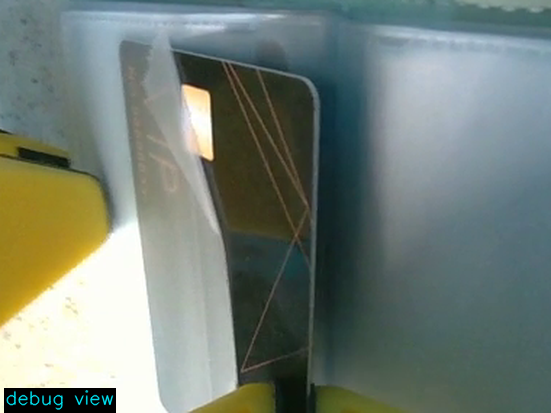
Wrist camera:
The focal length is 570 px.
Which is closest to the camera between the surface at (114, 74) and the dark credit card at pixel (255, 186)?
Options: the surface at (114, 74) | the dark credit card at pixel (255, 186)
the dark credit card at pixel (255, 186)
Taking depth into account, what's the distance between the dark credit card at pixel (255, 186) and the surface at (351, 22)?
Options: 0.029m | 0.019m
0.029m
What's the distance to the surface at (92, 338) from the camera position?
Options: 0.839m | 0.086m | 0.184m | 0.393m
0.184m
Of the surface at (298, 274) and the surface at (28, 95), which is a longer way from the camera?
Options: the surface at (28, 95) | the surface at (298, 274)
the surface at (28, 95)
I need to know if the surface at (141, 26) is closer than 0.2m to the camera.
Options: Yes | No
Yes
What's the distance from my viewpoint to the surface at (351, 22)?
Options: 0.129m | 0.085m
0.085m
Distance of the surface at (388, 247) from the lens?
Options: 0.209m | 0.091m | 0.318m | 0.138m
0.091m
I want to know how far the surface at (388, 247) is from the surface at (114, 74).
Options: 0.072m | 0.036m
0.072m
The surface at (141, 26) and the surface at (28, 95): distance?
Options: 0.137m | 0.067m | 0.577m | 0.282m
0.067m
